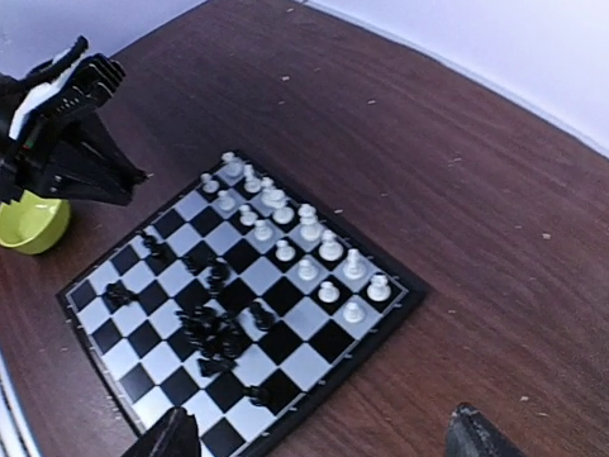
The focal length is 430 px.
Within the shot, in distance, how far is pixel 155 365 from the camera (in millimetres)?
372

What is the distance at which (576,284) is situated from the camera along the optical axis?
0.36 meters

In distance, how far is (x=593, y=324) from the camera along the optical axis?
1.119 ft

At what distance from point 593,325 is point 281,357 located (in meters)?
0.29

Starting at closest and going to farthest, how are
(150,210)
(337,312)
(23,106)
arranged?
1. (23,106)
2. (337,312)
3. (150,210)

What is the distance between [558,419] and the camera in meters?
0.30

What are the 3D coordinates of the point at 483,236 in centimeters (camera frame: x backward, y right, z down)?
(-41.3, 18.2, 0.9)

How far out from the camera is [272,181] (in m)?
0.47

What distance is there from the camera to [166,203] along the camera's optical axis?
0.48 m

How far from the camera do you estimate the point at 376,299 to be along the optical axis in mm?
377

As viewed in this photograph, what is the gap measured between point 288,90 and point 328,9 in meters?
0.25

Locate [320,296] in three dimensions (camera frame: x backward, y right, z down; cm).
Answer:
(-38.5, 1.5, 6.2)

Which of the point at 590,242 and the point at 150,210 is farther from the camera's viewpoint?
the point at 150,210

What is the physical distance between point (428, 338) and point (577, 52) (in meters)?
0.38

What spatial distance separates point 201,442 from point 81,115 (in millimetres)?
273

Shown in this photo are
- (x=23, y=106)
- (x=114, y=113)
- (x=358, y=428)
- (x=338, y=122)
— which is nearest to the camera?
(x=23, y=106)

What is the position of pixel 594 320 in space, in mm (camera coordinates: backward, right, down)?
(-342, 276, 93)

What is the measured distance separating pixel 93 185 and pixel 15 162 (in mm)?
65

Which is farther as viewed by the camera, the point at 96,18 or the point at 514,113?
the point at 96,18

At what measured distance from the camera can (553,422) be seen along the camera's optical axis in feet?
0.99

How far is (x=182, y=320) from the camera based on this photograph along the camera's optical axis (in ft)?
1.27

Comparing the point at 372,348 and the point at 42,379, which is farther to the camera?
the point at 42,379

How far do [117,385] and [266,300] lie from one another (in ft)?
0.55
